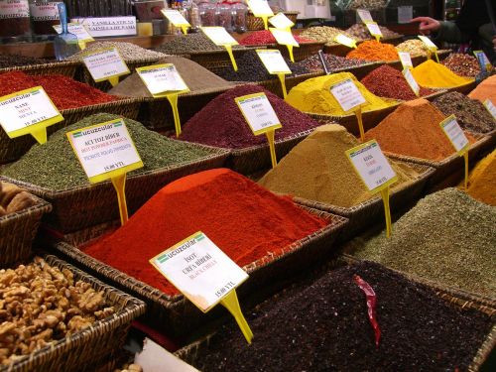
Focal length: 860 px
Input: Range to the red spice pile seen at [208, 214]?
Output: Close to 1361 millimeters.
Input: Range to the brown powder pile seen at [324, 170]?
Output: Close to 1604 millimeters.
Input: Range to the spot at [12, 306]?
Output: Close to 1111 millimeters.
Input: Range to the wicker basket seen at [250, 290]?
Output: Close to 1307 millimeters.
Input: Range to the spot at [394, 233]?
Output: Close to 1524 millimeters.
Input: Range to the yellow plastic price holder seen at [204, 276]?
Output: Close to 1181 millimeters.
